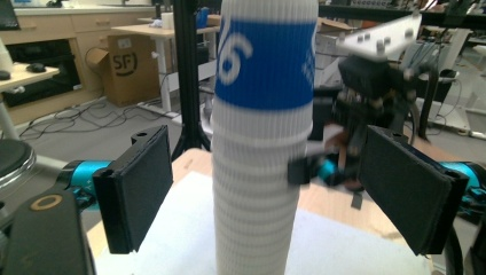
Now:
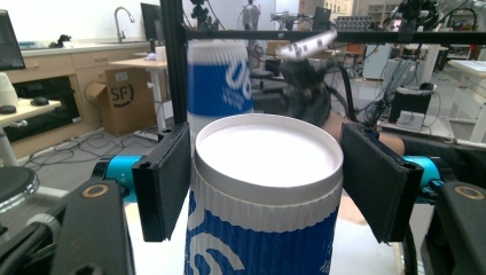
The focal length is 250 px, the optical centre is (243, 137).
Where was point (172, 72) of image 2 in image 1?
[180, 43]
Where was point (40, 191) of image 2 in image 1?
[40, 162]
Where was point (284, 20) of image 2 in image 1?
out of view
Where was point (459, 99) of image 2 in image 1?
[478, 88]
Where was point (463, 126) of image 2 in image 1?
[479, 118]
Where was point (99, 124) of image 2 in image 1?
[101, 92]
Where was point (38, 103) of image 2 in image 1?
[34, 70]
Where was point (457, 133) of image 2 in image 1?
[473, 125]
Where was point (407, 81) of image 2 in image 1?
[427, 66]
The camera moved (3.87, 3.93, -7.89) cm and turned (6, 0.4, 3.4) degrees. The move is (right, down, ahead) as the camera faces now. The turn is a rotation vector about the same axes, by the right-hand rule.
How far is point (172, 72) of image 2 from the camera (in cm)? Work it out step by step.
In image 1: (180, 43)
Lens distortion: small
Corrected for the turn = (180, 43) rotated by (-6, -0.4, -3.4) degrees = (176, 75)
Disparity in x = 176 - 172 = 4 px, too small to triangulate
Depth by eye: about 134.2 cm
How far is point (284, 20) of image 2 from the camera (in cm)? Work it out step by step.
In image 1: out of view, so can't triangulate
Depth by eye: about 450.6 cm
